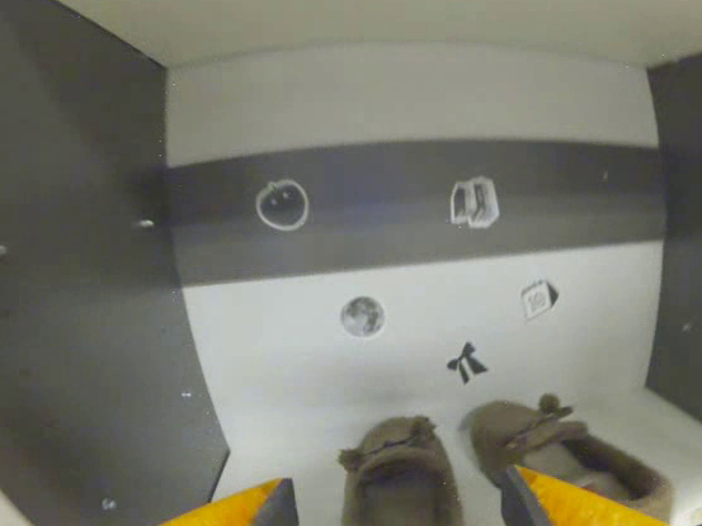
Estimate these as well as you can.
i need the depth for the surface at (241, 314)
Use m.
0.35 m

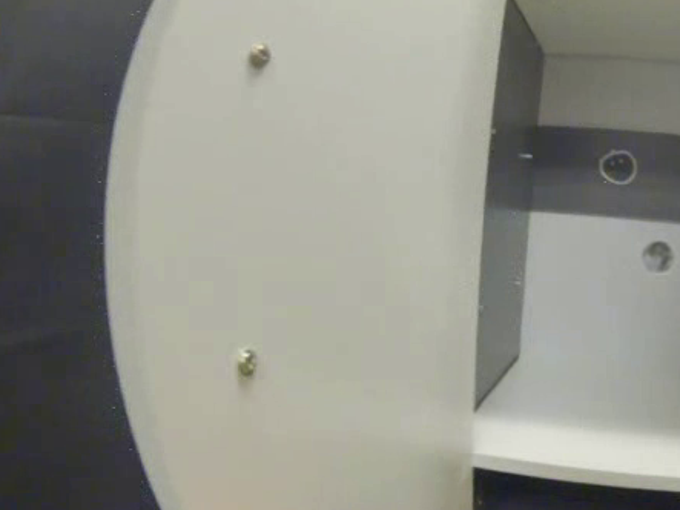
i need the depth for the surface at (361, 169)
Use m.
0.19 m

